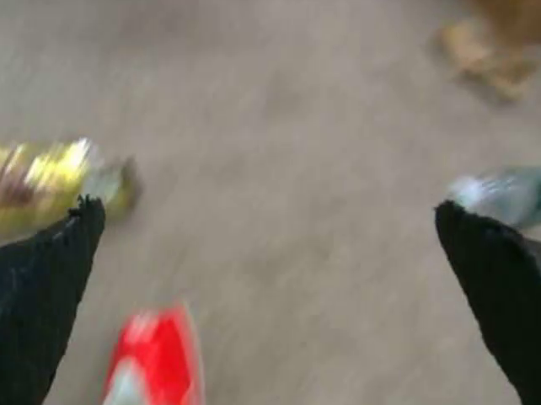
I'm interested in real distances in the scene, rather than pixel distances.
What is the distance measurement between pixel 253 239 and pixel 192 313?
91mm

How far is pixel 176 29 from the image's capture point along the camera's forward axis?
53.5cm

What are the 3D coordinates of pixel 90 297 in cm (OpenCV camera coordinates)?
(-13.8, 5.5, 30.1)

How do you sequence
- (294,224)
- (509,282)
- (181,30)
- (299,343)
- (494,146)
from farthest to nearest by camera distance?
(494,146)
(181,30)
(294,224)
(299,343)
(509,282)

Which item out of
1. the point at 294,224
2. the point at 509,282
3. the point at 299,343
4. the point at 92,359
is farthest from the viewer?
the point at 294,224

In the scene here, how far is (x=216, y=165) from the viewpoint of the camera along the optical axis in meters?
0.431

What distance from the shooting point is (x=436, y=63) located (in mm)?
799

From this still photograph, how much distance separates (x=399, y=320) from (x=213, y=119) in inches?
10.11

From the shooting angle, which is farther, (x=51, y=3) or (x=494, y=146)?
(x=494, y=146)

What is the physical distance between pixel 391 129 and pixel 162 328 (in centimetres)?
44.6

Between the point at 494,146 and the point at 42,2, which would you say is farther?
the point at 494,146

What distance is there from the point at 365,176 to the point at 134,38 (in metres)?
0.313

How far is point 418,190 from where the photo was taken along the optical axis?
54.8 centimetres

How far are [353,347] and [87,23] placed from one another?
40.3 cm

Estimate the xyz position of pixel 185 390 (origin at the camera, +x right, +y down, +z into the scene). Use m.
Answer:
(-0.054, 0.090, 0.253)

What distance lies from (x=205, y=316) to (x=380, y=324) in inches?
6.89

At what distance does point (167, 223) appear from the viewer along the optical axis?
365 mm

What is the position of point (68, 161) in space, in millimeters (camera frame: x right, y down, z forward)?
(-178, -27, 347)

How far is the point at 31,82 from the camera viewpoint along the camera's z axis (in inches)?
15.40

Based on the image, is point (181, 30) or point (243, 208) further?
point (181, 30)

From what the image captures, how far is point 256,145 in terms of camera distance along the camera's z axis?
472mm

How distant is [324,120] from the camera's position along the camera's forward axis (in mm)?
553

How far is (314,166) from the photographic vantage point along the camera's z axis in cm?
49.3
